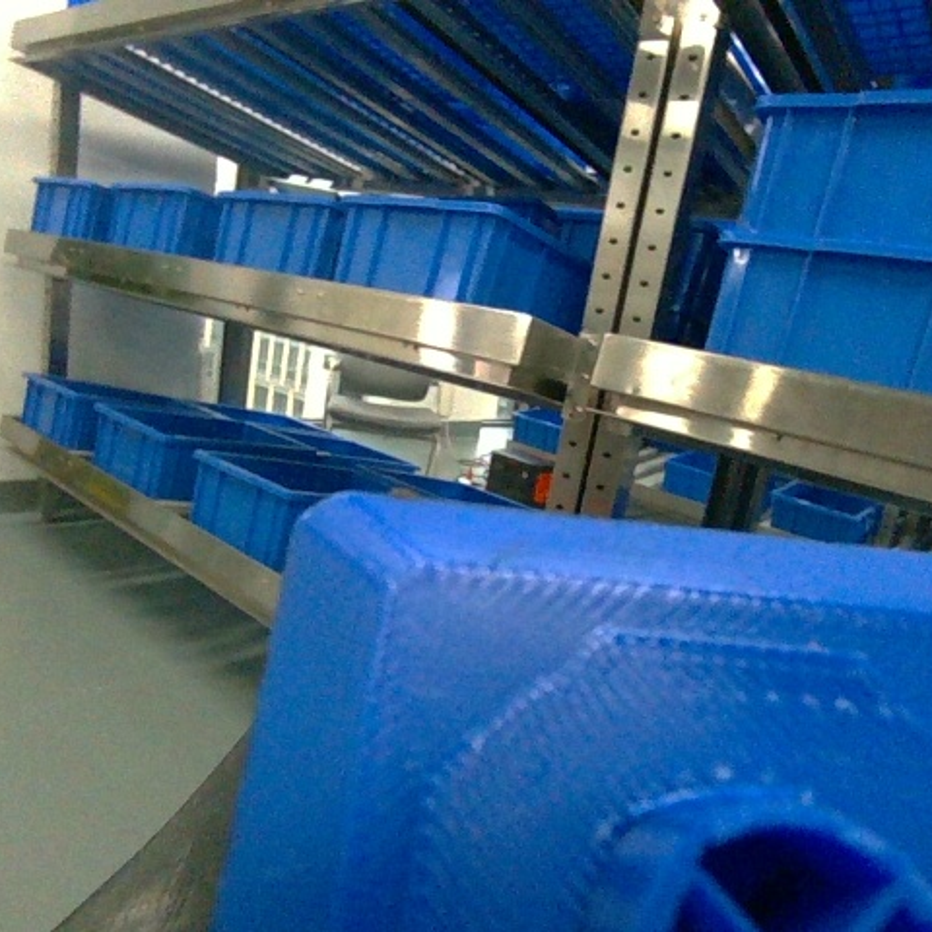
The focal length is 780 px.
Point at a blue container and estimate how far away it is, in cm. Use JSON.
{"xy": [476, 253], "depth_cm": 118.5}
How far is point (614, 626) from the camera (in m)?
0.063
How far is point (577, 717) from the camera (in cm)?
6.1
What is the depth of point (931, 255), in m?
0.802
